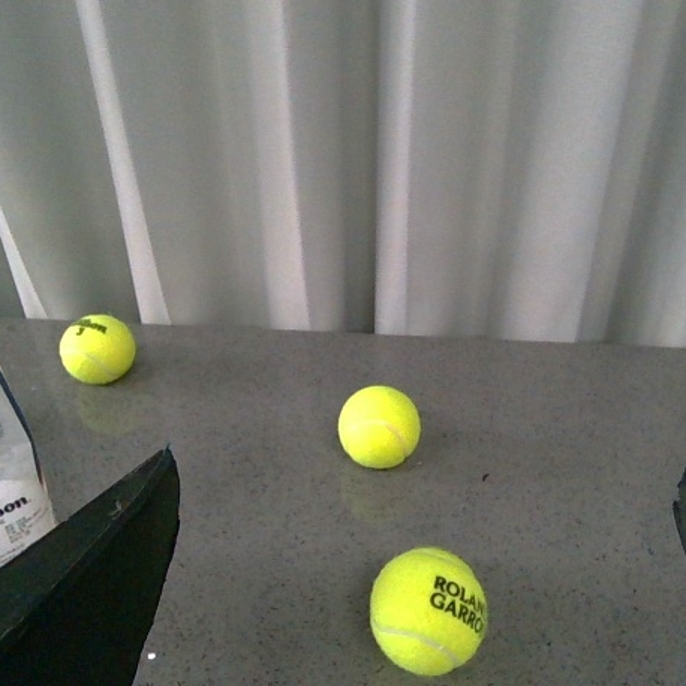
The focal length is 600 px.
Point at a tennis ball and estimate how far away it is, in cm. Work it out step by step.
Position in the image: (426, 607)
Opposite edges: (376, 637), (480, 585)
Size in pixels = √((480 - 376)² + (637 - 585)²) = 116 px
Real size ≈ 6.6 cm
Depth = focal length · real size / size in pixels = 600 · 6.6 / 116 = 34.1 cm
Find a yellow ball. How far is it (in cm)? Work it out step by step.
Position in the image: (379, 426)
Opposite edges: (379, 385), (379, 468)
Size in pixels = 468 - 385 = 83 px
Real size ≈ 6.6 cm
Depth = focal length · real size / size in pixels = 600 · 6.6 / 83 = 47.7 cm
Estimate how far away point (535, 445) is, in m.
0.52
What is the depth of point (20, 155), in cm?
61.0
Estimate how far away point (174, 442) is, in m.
0.53
